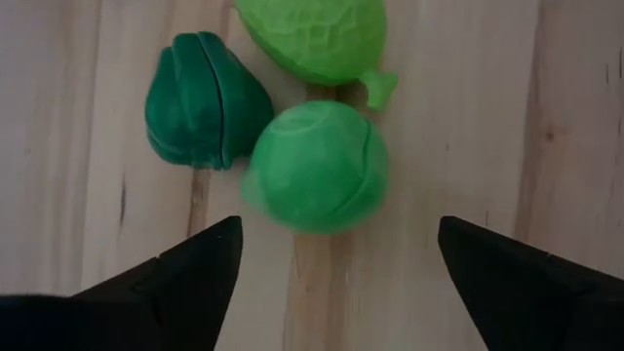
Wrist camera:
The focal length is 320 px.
In the gripper frame, the vertical correction needed to align with the green ball located at 315,179 is 0.02m up.
Seen from the camera, the green ball located at 315,179 lies at a depth of 0.10m.
